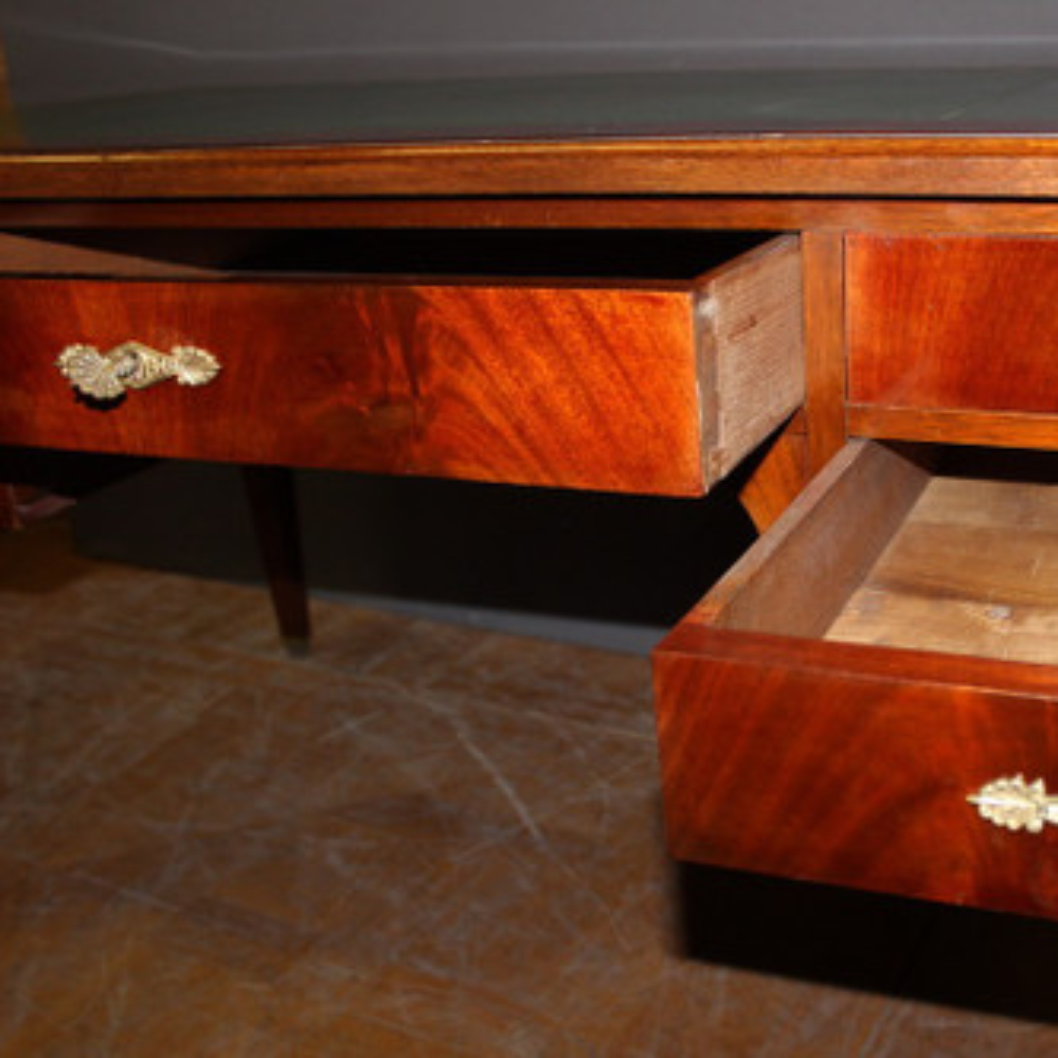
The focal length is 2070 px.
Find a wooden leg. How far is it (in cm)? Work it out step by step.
Position in the image: (281, 551)
Endpoints: (265, 468), (300, 652)
Apparent size = √((300 - 265)² + (652 - 468)²) = 187 px
Actual size ≈ 18.8 cm
Distance = focal length × actual size / apparent size = 2070 × 18.8 / 187 = 208.1 cm
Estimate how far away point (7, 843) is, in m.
1.763
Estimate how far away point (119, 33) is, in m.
1.986
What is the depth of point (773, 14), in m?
1.698
